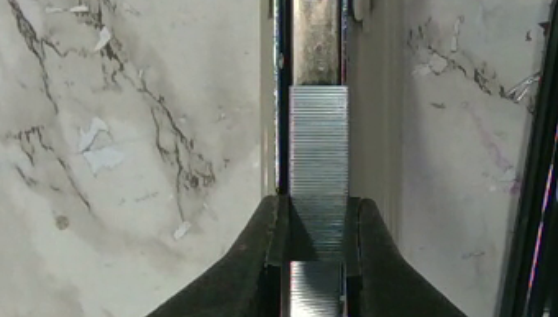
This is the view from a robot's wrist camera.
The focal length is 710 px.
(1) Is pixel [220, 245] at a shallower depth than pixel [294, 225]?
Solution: no
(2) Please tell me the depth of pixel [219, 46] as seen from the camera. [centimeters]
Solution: 18.3 cm
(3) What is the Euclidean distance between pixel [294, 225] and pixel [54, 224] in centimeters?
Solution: 8.9 cm
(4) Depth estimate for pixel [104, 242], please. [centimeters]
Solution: 20.6 cm
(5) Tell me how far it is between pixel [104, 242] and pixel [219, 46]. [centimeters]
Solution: 6.6 cm
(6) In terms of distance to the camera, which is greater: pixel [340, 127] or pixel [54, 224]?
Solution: pixel [54, 224]
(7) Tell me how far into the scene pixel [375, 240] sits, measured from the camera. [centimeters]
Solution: 11.4 cm
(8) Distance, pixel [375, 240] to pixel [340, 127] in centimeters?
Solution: 3.7 cm
